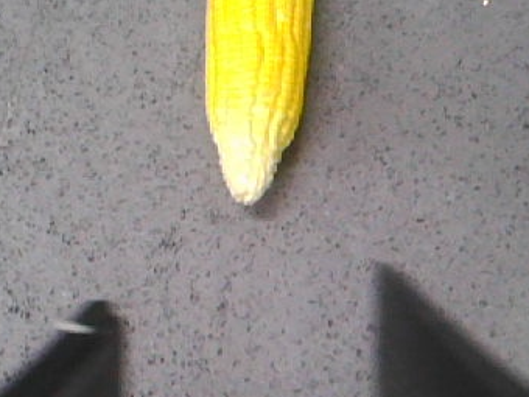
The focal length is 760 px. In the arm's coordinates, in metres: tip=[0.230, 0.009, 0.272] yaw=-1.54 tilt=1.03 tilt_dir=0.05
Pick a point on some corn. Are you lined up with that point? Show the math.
Corn: pixel (260, 7)
Spot straight below the gripper: below the image
Gap right in the image ≈ 0.001 m
Gap up in the image ≈ 0.205 m
Image right, in the arm's axes = (cos(yaw), sin(yaw)) = (cos(-1.54), sin(-1.54)) = (0.031, -1.000)
Image up, in the arm's axes = (-sin(yaw), cos(yaw)) = (1.000, 0.031)
Move = gap right × image right + gap up × image up = 0.001 × (0.031, -1.000) + 0.205 × (1.000, 0.031) = (0.205, 0.005) m
New position = tip + move = (0.230, 0.009) + (0.205, 0.005) = (0.435, 0.014) m
Length of the move = √(0.205² + 0.005²) = 0.205 m
Lined up (within 0.02 m)? 0.205 ≥ 0.02, so no
